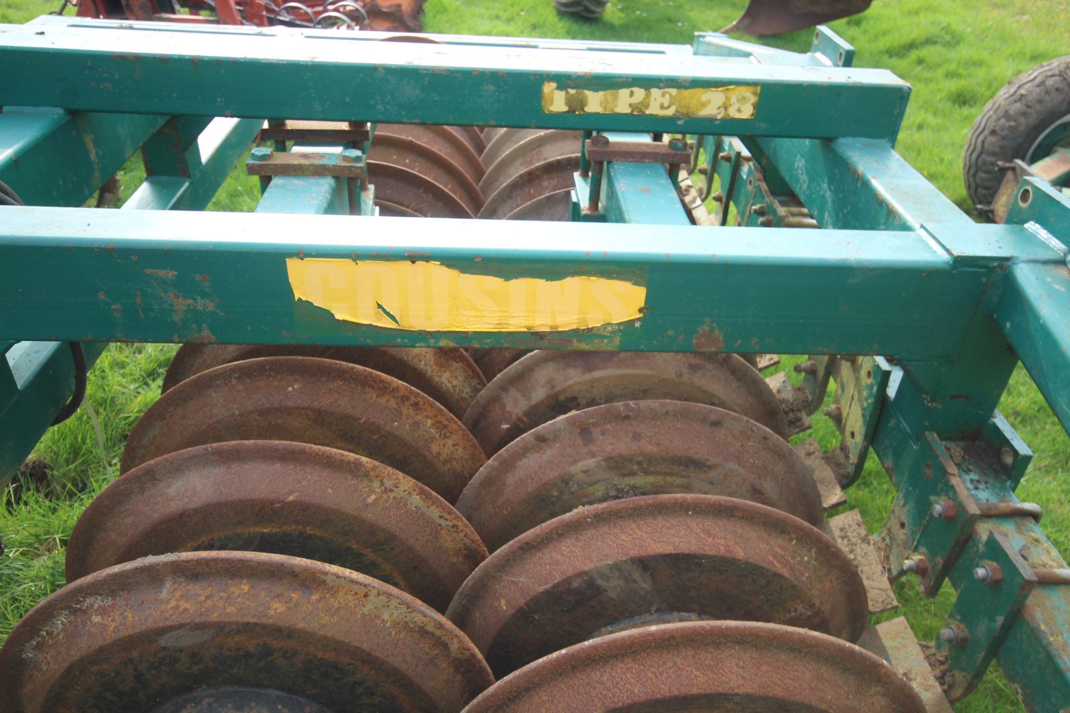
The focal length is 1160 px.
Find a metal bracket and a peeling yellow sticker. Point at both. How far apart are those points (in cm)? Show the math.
Metal bracket: at (996, 608), depth ~ 150.0 cm
Peeling yellow sticker: at (459, 296), depth ~ 144.4 cm
Offset in the image plane ~ 80.1 cm
Depth offset = 150.0 - 144.4 = 5.6 cm
Distance = sqrt(offset in the image plane**2 + depth offset**2) = sqrt(80.1**2 + 5.6**2) = 80.3 cm
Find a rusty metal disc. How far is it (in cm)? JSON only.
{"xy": [655, 577], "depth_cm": 146.6}
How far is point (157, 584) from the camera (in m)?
1.357
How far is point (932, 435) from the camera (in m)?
1.615
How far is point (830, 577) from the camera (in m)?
1.517
